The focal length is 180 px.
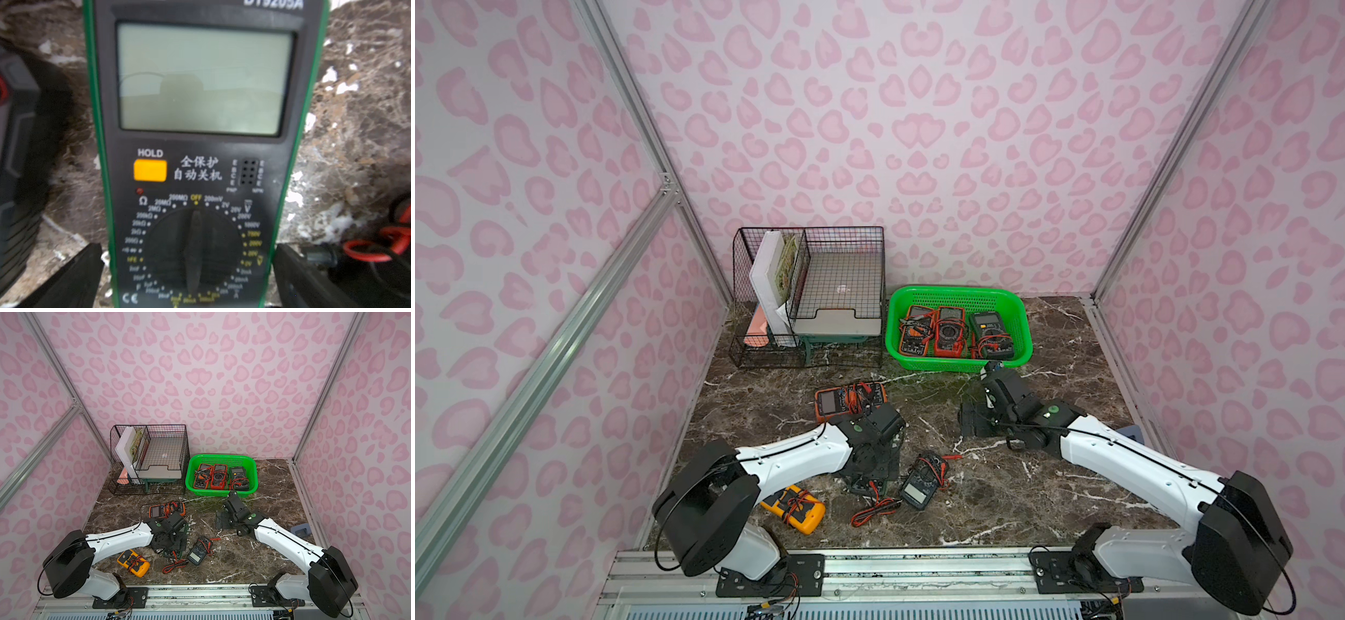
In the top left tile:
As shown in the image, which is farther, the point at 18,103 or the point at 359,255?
the point at 359,255

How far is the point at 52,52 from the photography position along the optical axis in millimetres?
78

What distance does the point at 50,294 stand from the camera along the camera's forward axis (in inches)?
2.22

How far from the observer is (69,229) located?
0.101m

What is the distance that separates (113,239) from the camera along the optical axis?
2.93 inches

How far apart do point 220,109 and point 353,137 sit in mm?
83

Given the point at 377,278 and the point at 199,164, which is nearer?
the point at 199,164

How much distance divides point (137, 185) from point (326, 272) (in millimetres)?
136

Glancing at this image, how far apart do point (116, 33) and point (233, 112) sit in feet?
0.159

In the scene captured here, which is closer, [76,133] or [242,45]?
[242,45]

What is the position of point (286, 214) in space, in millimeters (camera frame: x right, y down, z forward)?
(48, 34, 116)

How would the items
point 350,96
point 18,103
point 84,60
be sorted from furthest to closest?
1. point 350,96
2. point 84,60
3. point 18,103

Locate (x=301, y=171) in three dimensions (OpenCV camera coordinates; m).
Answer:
(0.053, 0.009, 0.109)

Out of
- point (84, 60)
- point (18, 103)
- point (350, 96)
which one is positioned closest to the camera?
point (18, 103)

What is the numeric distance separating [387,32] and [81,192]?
0.173 meters

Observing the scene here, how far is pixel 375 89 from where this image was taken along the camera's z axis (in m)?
0.102

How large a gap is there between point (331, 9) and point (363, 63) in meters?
0.030

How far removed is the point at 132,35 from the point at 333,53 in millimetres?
94

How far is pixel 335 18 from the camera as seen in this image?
0.298 feet

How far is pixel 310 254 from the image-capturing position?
0.116 m

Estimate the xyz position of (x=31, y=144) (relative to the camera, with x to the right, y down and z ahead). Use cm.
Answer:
(-6.9, -0.3, 6.5)

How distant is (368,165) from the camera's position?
0.113 meters

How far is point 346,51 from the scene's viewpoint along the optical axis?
0.313 feet
